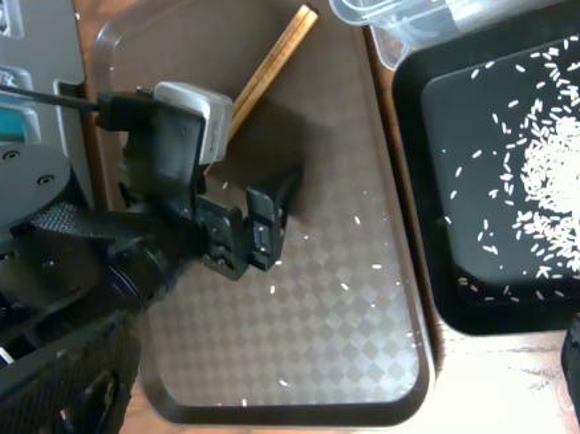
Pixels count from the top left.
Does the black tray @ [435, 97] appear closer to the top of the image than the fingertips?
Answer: Yes.
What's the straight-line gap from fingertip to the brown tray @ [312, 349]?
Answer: The brown tray @ [312, 349] lies roughly 11.1 inches from the fingertips.
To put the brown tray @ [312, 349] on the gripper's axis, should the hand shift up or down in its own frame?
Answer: In the gripper's frame, the vertical direction toward the brown tray @ [312, 349] is down.
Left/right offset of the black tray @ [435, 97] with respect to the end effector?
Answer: The left/right gap between the gripper fingers and the black tray @ [435, 97] measures 2.6 inches right.
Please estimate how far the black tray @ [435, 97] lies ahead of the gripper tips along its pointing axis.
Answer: Ignoring sideways offset, the black tray @ [435, 97] is ahead of the fingertips along the gripper's axis by 9.6 inches.
